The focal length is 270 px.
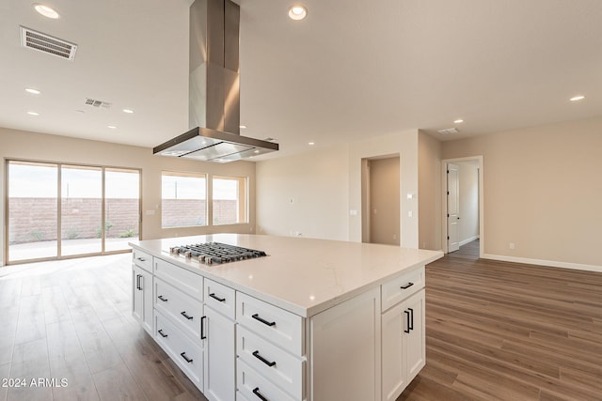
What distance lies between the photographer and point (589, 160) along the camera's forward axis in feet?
15.6

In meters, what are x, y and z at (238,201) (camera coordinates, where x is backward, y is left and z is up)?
(-9.41, 2.20, -0.03)

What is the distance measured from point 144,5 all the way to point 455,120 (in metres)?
4.87

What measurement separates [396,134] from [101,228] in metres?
7.26

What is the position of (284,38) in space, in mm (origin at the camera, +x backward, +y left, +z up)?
(-2406, 148, 1463)

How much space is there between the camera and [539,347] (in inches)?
89.8

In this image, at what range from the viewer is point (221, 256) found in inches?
71.4

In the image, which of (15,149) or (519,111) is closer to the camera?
(519,111)

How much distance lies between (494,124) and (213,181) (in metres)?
7.40

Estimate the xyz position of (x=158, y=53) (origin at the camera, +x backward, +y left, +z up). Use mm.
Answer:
(-2658, 1415, 1467)

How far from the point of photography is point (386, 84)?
3.37 metres

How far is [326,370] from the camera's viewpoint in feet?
3.68

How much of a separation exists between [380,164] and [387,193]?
0.88 metres

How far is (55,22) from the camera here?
218cm

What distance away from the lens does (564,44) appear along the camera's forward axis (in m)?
2.51

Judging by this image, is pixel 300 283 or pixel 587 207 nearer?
pixel 300 283

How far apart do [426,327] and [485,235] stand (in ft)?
14.2

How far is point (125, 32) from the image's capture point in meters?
2.33

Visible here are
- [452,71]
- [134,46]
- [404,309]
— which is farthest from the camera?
[452,71]

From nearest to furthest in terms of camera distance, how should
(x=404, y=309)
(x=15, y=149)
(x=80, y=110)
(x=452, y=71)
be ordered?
(x=404, y=309)
(x=452, y=71)
(x=80, y=110)
(x=15, y=149)

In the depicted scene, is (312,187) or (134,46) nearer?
(134,46)

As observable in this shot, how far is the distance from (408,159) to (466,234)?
4.39m

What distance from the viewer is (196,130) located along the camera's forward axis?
5.89 ft
